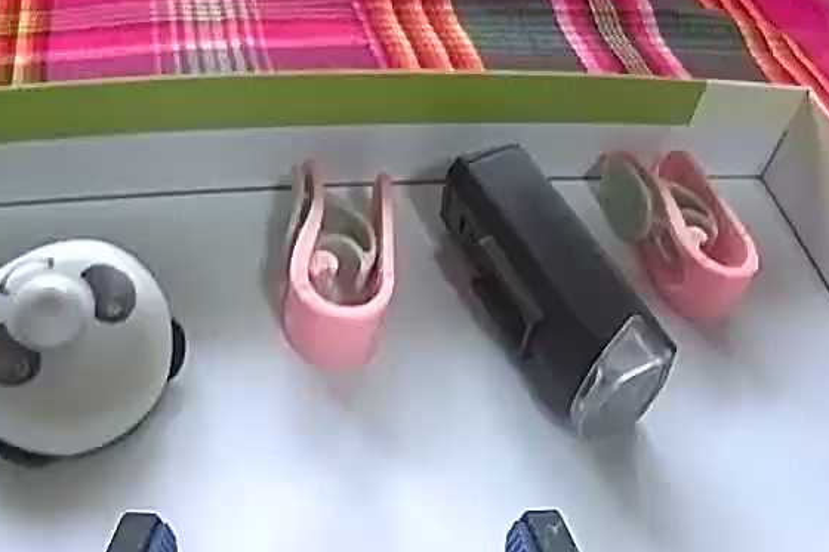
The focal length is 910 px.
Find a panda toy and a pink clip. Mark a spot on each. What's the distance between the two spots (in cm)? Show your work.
Panda toy: at (62, 344), depth ≈ 16.5 cm
Pink clip: at (342, 250), depth ≈ 19.4 cm
Difference in the image plane ≈ 5.6 cm
Depth difference = 19.4 - 16.5 = 2.9 cm
Distance = √(difference in the image plane² + depth difference²) = √(5.6² + 2.9²) = 6.3 cm
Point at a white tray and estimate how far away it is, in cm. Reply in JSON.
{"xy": [335, 511], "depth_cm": 17.1}
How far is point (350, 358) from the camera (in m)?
0.189
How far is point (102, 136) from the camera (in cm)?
19.8
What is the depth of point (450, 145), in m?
0.219
